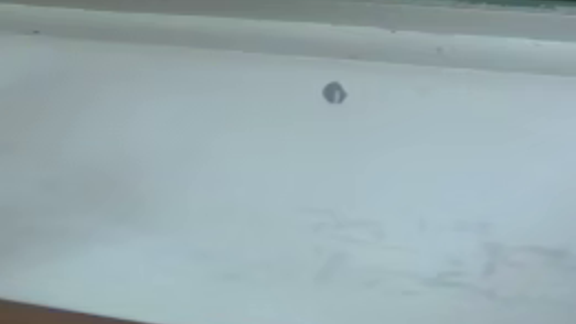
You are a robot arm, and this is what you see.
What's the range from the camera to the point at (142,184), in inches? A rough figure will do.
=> 25 in.
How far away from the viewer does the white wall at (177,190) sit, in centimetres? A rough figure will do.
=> 65 cm.
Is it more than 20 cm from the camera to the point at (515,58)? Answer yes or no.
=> Yes.
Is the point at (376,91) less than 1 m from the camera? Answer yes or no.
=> Yes.
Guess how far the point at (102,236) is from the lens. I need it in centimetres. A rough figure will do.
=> 70 cm.
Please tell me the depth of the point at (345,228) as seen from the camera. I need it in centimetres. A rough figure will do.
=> 66 cm.
